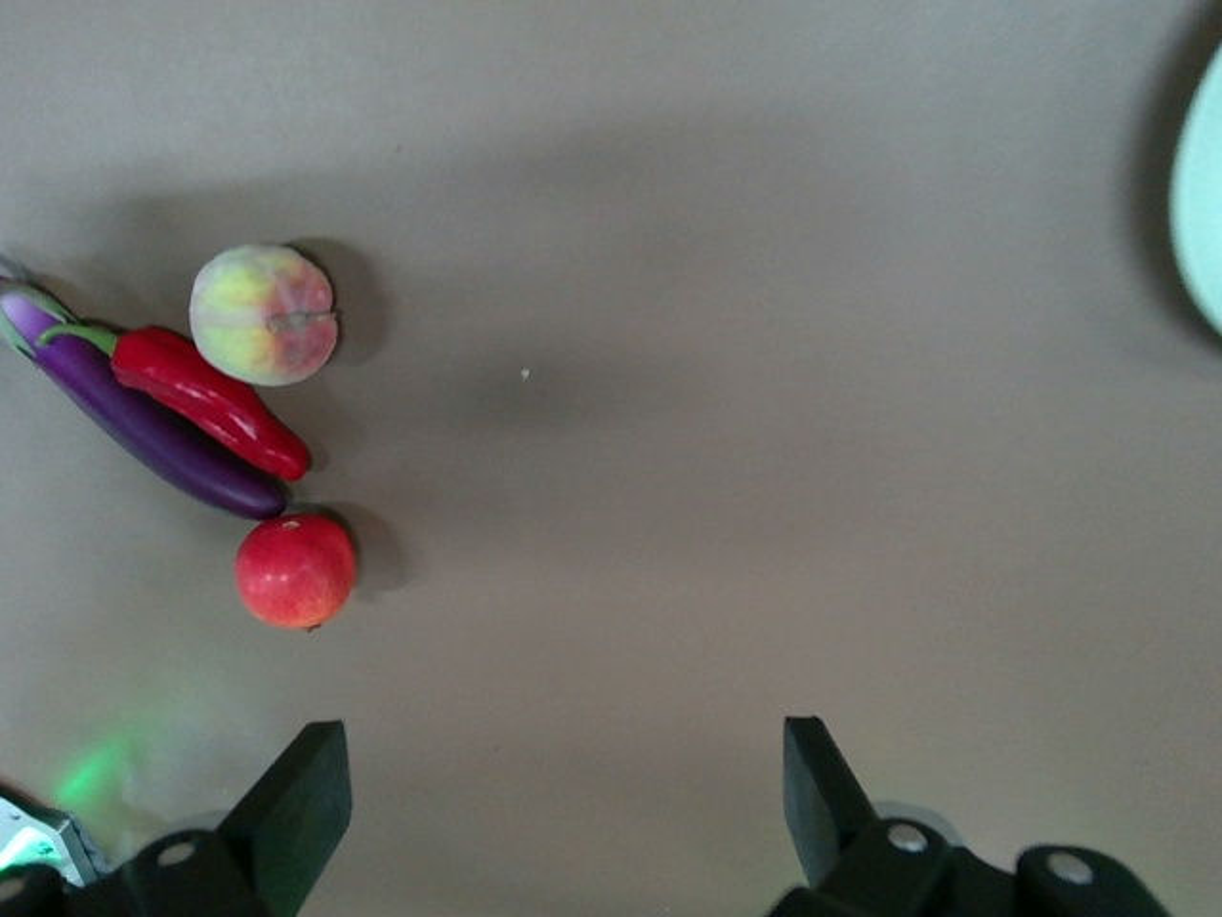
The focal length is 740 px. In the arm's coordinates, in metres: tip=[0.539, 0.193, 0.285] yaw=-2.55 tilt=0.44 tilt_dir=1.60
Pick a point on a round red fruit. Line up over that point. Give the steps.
Round red fruit: at (294, 568)
Going straight down, the gripper lands at: (712, 335)
Error right in the picture ≈ -0.264 m
Error up in the picture ≈ -0.159 m
Picture right, in the arm's axes = (cos(yaw), sin(yaw)) = (cos(-2.55), sin(-2.55)) = (-0.830, -0.558)
Picture up, in the arm's axes = (-sin(yaw), cos(yaw)) = (0.558, -0.830)
Move = error right × picture right + error up × picture up = -0.264 × (-0.830, -0.558) + (-0.159) × (0.558, -0.830) = (0.130, 0.279) m
Goal = tip + move = (0.539, 0.193) + (0.130, 0.279) = (0.669, 0.472) m
Length of the move = √(0.130² + 0.279²) = 0.308 m
Lined up to begin with (within 0.02 m)? 0.308 ≥ 0.02, so no
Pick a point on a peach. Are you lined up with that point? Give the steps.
Peach: at (264, 323)
Going straight down, the gripper lands at: (712, 335)
Error right in the picture ≈ -0.230 m
Error up in the picture ≈ 0.015 m
Picture right, in the arm's axes = (cos(yaw), sin(yaw)) = (cos(-2.55), sin(-2.55)) = (-0.830, -0.558)
Picture up, in the arm's axes = (-sin(yaw), cos(yaw)) = (0.558, -0.830)
Move = error right × picture right + error up × picture up = -0.230 × (-0.830, -0.558) + 0.015 × (0.558, -0.830) = (0.199, 0.116) m
Goal = tip + move = (0.539, 0.193) + (0.199, 0.116) = (0.738, 0.309) m
Length of the move = √(0.199² + 0.116²) = 0.230 m
Lined up (within 0.02 m)? 0.230 ≥ 0.02, so no
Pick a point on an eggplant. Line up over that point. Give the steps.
Eggplant: at (146, 428)
Going straight down, the gripper lands at: (712, 335)
Error right in the picture ≈ -0.346 m
Error up in the picture ≈ -0.064 m
Picture right, in the arm's axes = (cos(yaw), sin(yaw)) = (cos(-2.55), sin(-2.55)) = (-0.830, -0.558)
Picture up, in the arm's axes = (-sin(yaw), cos(yaw)) = (0.558, -0.830)
Move = error right × picture right + error up × picture up = -0.346 × (-0.830, -0.558) + (-0.064) × (0.558, -0.830) = (0.251, 0.246) m
Goal = tip + move = (0.539, 0.193) + (0.251, 0.246) = (0.790, 0.439) m
Length of the move = √(0.251² + 0.246²) = 0.351 m
Lined up to begin with (within 0.02 m)? 0.351 ≥ 0.02, so no
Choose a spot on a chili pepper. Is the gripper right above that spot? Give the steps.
Chili pepper: at (155, 362)
Going straight down, the gripper lands at: (712, 335)
Error right in the picture ≈ -0.339 m
Error up in the picture ≈ -0.024 m
Picture right, in the arm's axes = (cos(yaw), sin(yaw)) = (cos(-2.55), sin(-2.55)) = (-0.830, -0.558)
Picture up, in the arm's axes = (-sin(yaw), cos(yaw)) = (0.558, -0.830)
Move = error right × picture right + error up × picture up = -0.339 × (-0.830, -0.558) + (-0.024) × (0.558, -0.830) = (0.268, 0.209) m
Goal = tip + move = (0.539, 0.193) + (0.268, 0.209) = (0.807, 0.402) m
Length of the move = √(0.268² + 0.209²) = 0.340 m
Lined up (within 0.02 m)? 0.340 ≥ 0.02, so no
